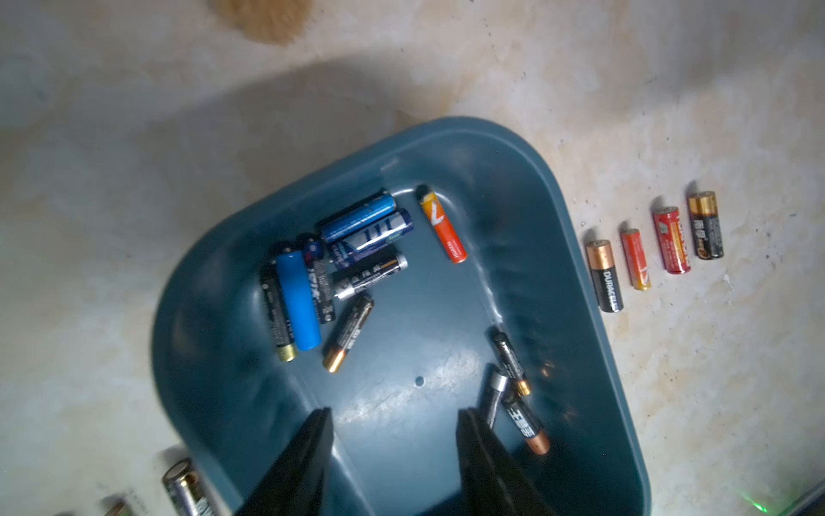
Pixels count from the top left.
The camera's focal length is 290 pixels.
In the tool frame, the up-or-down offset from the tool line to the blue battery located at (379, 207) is 44mm up.
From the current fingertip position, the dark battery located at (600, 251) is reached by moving 139mm right, 1mm up and 120mm forward.
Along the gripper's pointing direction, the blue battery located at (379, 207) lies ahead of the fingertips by 80mm.
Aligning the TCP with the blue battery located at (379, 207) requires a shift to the left.
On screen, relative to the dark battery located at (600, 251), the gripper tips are lower.
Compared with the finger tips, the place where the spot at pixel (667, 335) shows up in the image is higher.
